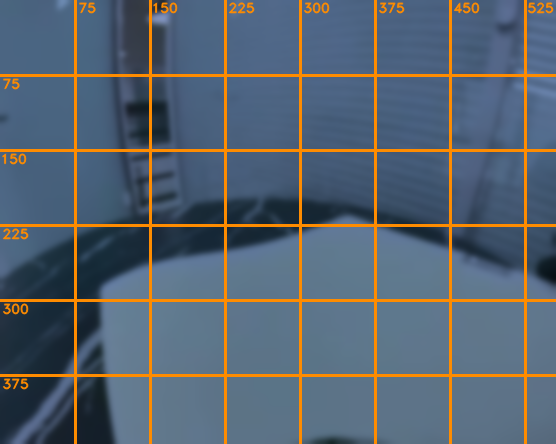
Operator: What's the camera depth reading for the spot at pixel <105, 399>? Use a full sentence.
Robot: Measured from the camera, the spot at pixel <105, 399> is 173 mm away.
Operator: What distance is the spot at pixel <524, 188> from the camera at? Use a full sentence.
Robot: The spot at pixel <524, 188> lies at roughly 382 mm from the camera.
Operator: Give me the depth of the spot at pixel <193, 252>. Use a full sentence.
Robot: The estimated depth of the spot at pixel <193, 252> from the camera is 392 mm.
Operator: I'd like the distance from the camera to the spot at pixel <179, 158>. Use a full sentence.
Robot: Relative to the camera, the spot at pixel <179, 158> sits at a depth of 1210 mm.
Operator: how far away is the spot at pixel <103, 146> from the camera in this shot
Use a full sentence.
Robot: The range from the camera to the spot at pixel <103, 146> is 1729 mm.
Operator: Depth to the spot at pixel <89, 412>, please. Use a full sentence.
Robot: Relative to the camera, the spot at pixel <89, 412> sits at a depth of 162 mm.
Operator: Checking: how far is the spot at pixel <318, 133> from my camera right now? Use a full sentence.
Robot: The spot at pixel <318, 133> lies at roughly 685 mm from the camera.
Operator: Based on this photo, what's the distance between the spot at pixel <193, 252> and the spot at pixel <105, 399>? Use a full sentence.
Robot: As the crow flies, the spot at pixel <193, 252> to the spot at pixel <105, 399> is 235 mm.
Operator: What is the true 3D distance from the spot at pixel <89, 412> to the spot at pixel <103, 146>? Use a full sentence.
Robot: As the crow flies, the spot at pixel <89, 412> to the spot at pixel <103, 146> is 1932 mm.
